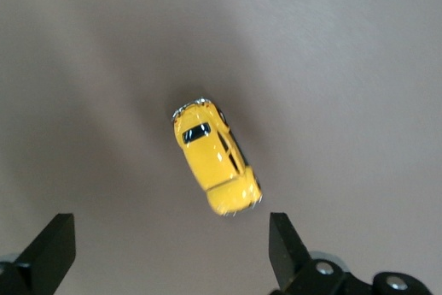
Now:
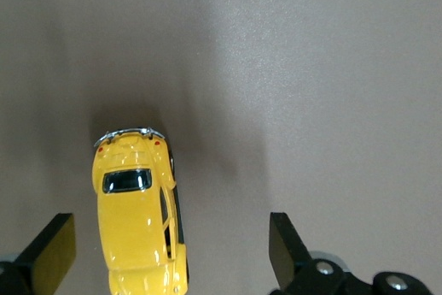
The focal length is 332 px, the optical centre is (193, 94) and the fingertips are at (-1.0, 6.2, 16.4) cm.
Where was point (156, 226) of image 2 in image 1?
[223, 155]
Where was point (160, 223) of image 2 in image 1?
[224, 153]
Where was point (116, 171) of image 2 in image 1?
[188, 129]
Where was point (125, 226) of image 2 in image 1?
[205, 160]
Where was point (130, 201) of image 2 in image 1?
[202, 144]
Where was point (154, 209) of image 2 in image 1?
[218, 146]
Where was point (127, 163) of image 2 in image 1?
[193, 123]
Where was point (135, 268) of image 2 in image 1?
[218, 183]
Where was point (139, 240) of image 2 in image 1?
[216, 166]
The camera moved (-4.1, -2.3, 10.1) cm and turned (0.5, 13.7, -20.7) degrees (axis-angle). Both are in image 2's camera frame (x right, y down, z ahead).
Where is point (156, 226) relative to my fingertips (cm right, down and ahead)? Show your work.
Match in image 1: (223, 155)
Lens distortion: small
Corrected for the turn = (223, 155) rotated by (-0.5, -13.7, 20.7) degrees = (120, 151)
Disparity in y = 151 - 226 = -75 px
Pixels from centre = 151 - 94 = 57 px
Depth = (focal length × move down - pixels from centre × move ahead) / disparity = (332 × (-2.3) - 57 × 10.1) / (-75) = (-763.6 - 575.7) / (-75) = -1339.3 / (-75) = 17.9 cm
Right of the camera = (x - centre x) × depth / focal length = (156 - 193) × 17.9 / 332 = -2.0 cm
Down from the camera = (y - centre y) × depth / focal length = (226 - 94) × 17.9 / 332 = 7.1 cm
Offset = (right, down, depth) - fingertips = (-2.0, 7.1, 17.9) - (-1.0, 6.2, 16.4) = (-1.0, 0.9, 1.5) cm
Would the fingertips close on that exact spot? maybe
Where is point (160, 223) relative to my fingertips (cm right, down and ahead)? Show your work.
Match in image 1: (224, 153)
Lens distortion: small
Corrected for the turn = (224, 153) rotated by (-0.5, -13.7, 20.7) degrees = (122, 150)
Disparity in y = 150 - 223 = -73 px
Pixels from centre = 150 - 94 = 56 px
Depth = (focal length × move down - pixels from centre × move ahead) / disparity = (332 × (-2.3) - 56 × 10.1) / (-73) = (-763.6 - 565.6) / (-73) = -1329.2 / (-73) = 18.2 cm
Right of the camera = (x - centre x) × depth / focal length = (160 - 193) × 18.2 / 332 = -1.8 cm
Down from the camera = (y - centre y) × depth / focal length = (223 - 94) × 18.2 / 332 = 7.1 cm
Offset = (right, down, depth) - fingertips = (-1.8, 7.1, 18.2) - (-1.0, 6.2, 16.4) = (-0.8, 0.9, 1.8) cm
Would the fingertips close on that exact spot? no
